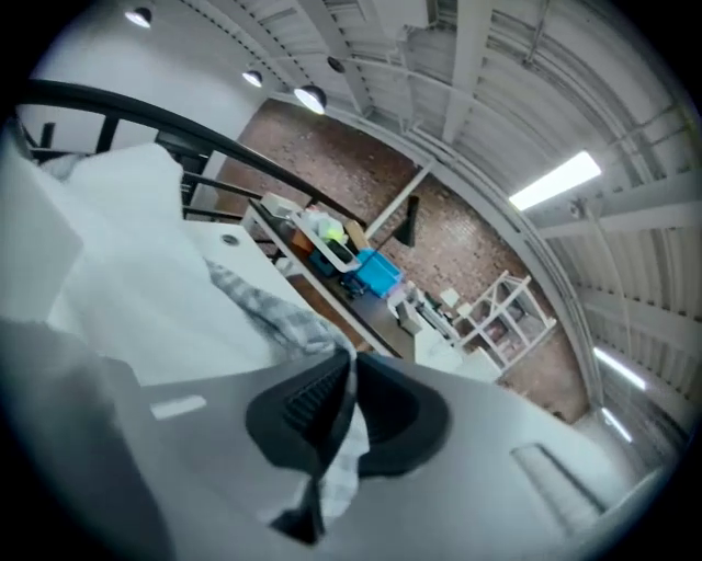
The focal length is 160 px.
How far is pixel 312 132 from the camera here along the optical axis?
303.2 centimetres

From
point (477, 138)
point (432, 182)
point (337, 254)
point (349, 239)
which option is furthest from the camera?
point (432, 182)

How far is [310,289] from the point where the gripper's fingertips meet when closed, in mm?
2160

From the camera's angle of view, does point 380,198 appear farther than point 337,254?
Yes

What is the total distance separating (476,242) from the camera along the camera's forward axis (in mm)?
2265

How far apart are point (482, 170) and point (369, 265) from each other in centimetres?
278.4

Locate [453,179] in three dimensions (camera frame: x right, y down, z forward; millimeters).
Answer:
(1625, -1525, 2238)

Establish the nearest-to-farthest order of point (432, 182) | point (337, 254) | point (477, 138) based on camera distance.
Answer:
1. point (337, 254)
2. point (477, 138)
3. point (432, 182)

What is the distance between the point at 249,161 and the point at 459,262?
283.7 cm

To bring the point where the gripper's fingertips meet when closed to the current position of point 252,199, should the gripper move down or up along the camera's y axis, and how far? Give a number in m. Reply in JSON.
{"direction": "up", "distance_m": 0.468}

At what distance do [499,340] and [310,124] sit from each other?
586.9 centimetres

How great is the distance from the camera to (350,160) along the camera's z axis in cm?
282.3

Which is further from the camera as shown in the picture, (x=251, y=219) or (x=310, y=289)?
(x=310, y=289)

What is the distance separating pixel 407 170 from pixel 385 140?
0.737m

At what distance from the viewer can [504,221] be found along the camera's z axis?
2.048 meters

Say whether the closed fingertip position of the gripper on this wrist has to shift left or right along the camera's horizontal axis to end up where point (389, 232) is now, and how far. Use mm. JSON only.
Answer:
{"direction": "right", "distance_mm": 622}

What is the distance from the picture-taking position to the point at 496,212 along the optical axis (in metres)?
2.074

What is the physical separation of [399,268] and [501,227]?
1841mm

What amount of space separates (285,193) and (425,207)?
2922mm

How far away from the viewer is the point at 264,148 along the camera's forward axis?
351.6 cm

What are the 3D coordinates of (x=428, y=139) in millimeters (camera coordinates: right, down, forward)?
(1139, -2030, 1986)

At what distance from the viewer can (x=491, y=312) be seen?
180.6cm

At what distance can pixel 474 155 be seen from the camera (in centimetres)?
187.8

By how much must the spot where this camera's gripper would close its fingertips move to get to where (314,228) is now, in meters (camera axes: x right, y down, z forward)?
(-0.172, -0.258, 0.628)

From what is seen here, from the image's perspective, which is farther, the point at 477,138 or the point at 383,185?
the point at 383,185

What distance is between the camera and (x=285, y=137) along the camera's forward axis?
327.3 cm

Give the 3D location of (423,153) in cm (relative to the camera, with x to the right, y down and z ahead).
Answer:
(115.8, -195.7, 225.4)
